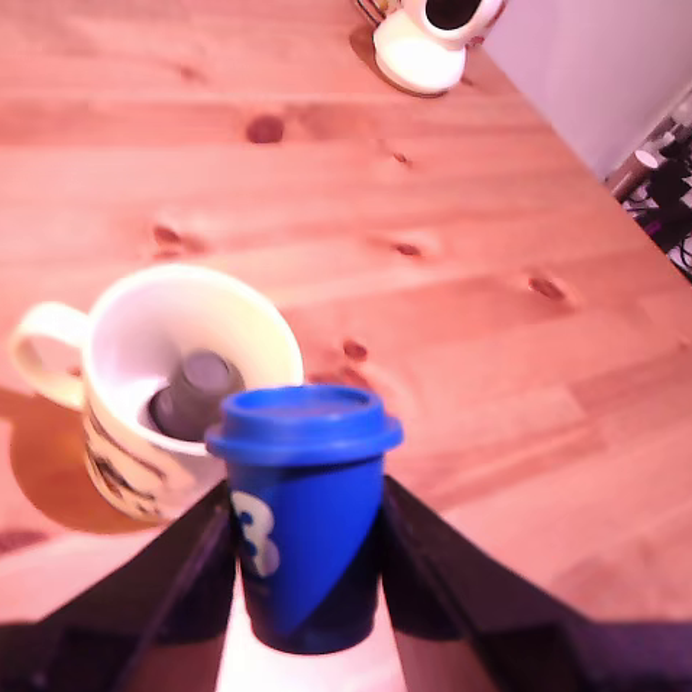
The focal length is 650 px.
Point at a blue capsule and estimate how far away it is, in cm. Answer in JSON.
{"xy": [306, 521], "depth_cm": 10.6}
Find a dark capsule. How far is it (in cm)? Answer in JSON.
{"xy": [196, 393], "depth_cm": 27.2}
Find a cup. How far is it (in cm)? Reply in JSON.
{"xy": [161, 378], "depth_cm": 31.0}
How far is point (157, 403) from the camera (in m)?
0.30
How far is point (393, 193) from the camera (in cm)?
48.1
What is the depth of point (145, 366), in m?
0.30
